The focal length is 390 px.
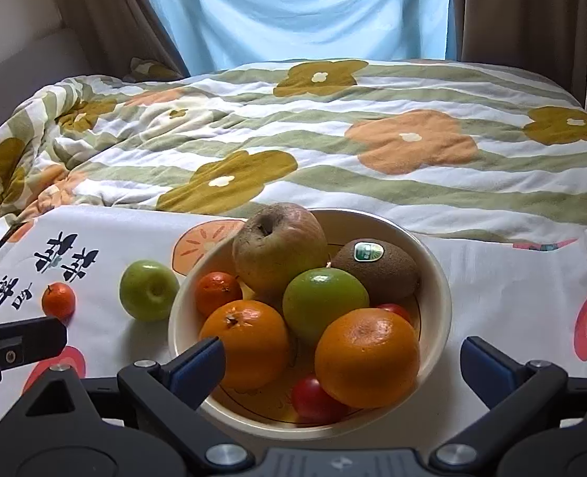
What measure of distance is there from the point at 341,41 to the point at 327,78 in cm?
46.2

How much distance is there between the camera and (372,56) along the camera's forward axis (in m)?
1.452

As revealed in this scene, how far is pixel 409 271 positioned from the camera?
0.271m

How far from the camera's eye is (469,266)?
1.000 ft

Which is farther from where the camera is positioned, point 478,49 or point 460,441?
point 478,49

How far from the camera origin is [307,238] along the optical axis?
27.5cm

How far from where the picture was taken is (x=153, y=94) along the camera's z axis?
1.235 metres

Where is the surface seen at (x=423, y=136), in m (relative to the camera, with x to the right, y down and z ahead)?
(0.279, -0.226, 0.806)

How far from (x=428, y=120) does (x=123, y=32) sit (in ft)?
5.027

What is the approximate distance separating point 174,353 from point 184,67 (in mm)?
1749

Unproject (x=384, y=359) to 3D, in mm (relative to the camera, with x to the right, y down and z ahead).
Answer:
(45, 61, 187)

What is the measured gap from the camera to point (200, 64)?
169.2cm

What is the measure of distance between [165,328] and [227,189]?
0.491 meters

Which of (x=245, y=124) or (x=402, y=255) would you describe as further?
(x=245, y=124)

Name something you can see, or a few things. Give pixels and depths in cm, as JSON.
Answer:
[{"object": "small mandarin", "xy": [58, 300], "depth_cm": 33.8}, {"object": "loose green apple", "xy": [149, 291], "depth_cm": 30.2}, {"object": "cream bowl", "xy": [440, 294], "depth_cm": 25.0}, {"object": "kiwi", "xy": [380, 266], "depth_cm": 27.0}, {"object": "large brownish apple", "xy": [281, 247], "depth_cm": 27.0}]

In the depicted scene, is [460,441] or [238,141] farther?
[238,141]

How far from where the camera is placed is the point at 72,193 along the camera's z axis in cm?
97.0

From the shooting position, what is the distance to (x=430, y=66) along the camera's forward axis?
104.7cm
